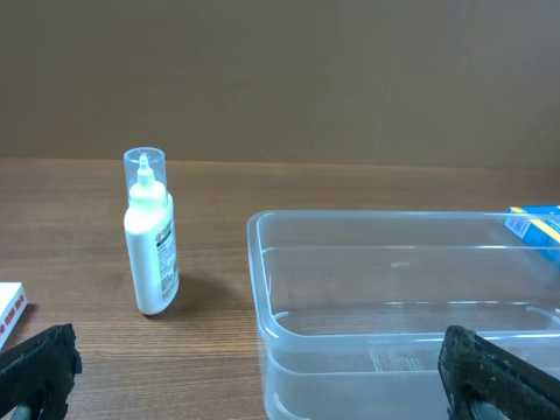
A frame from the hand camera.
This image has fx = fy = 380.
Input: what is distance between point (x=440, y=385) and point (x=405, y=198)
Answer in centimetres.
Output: 35.7 centimeters
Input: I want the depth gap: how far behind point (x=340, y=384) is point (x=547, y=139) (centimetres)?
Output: 44.1 centimeters
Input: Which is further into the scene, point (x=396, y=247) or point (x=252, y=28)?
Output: point (x=252, y=28)
